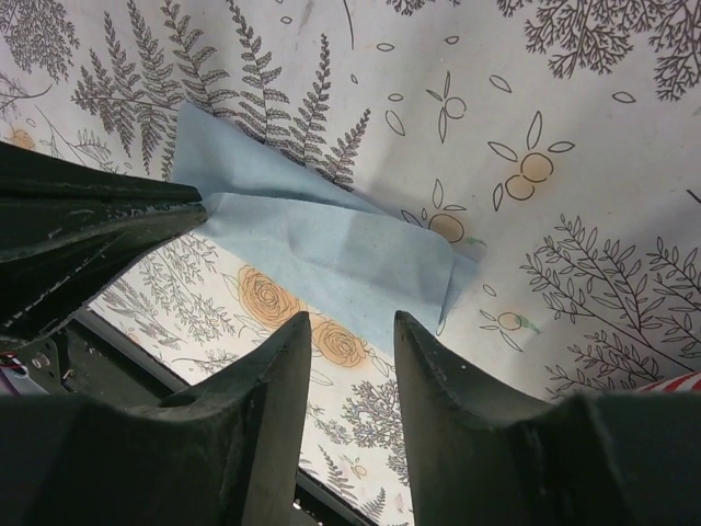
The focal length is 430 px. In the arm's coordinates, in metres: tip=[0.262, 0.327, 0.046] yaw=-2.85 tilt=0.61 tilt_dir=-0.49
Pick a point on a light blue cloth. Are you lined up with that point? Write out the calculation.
Light blue cloth: pixel (358, 263)
Where the gripper would land, going straight down: (387, 281)
Gap right in the image ≈ -0.013 m
Gap up in the image ≈ 0.006 m
Image right, in the arm's axes = (cos(yaw), sin(yaw)) = (cos(-2.85), sin(-2.85)) = (-0.958, -0.287)
Image up, in the arm's axes = (-sin(yaw), cos(yaw)) = (0.287, -0.958)
Move = gap right * image right + gap up * image up = -0.013 * (-0.958, -0.287) + 0.006 * (0.287, -0.958) = (0.014, -0.002) m
Target = tip + move = (0.262, 0.327) + (0.014, -0.002) = (0.276, 0.325) m
Length of the move = sqrt(0.014^2 + (-0.002)^2) = 0.014 m
Lined up (within 0.02 m)? 0.014 < 0.02, so yes
